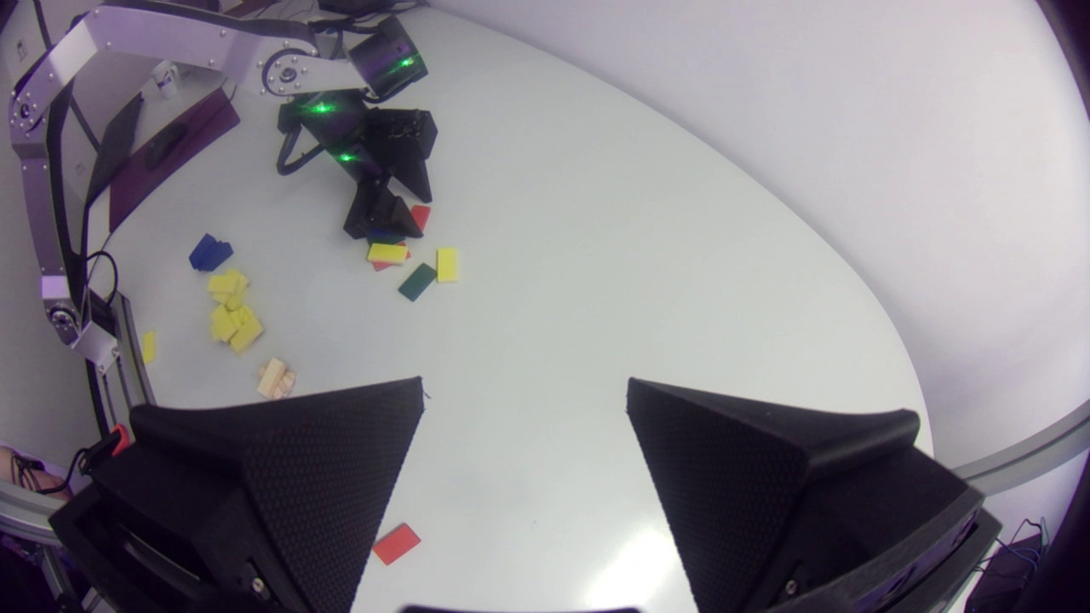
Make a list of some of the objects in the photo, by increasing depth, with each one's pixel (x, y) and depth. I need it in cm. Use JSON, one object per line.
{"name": "red block", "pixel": [402, 539], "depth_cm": 27.3}
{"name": "wooden block", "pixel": [274, 369], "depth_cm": 32.0}
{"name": "yellow block", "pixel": [224, 328], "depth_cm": 32.3}
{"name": "yellow block", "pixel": [242, 340], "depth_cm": 33.1}
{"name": "wooden block", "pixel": [222, 283], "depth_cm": 33.8}
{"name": "wooden block", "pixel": [424, 275], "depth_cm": 40.3}
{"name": "yellow block", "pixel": [397, 254], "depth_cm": 40.5}
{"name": "yellow block", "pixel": [447, 266], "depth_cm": 41.0}

